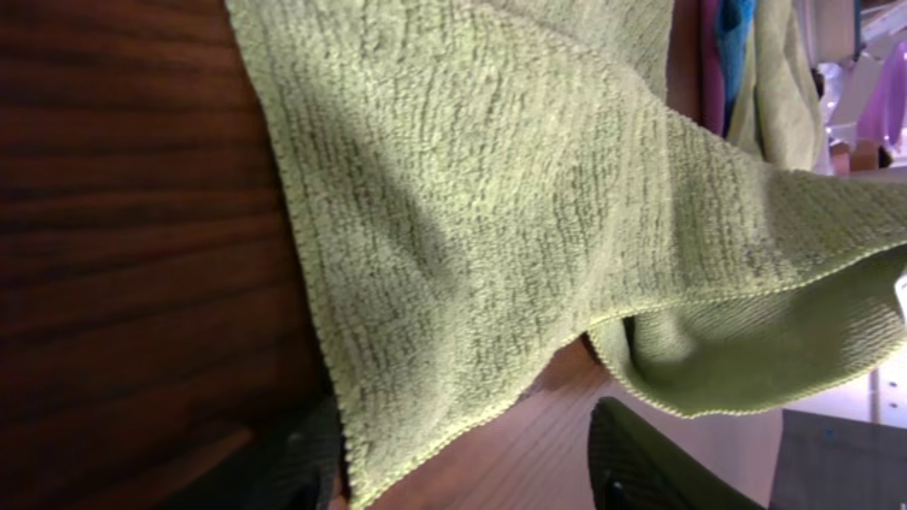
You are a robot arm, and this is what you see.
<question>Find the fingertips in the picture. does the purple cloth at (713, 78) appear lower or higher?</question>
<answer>Higher.</answer>
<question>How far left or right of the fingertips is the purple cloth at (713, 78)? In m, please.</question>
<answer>0.205 m right.</answer>
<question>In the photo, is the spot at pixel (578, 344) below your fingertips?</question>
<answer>No.</answer>
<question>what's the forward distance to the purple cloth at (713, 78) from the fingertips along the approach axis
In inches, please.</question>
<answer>12.6 in.</answer>
